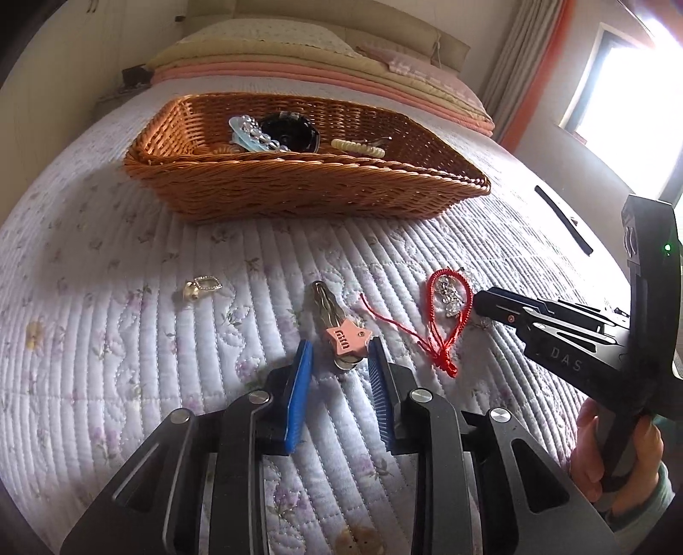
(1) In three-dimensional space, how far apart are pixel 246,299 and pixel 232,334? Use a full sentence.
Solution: A string stretched from pixel 246,299 to pixel 232,334 would measure 22 millimetres.
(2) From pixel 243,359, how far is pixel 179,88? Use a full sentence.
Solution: A straight line from pixel 243,359 to pixel 179,88 would be 769 millimetres long.
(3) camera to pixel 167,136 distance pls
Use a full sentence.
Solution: In this image, the depth of pixel 167,136 is roughly 143 millimetres.
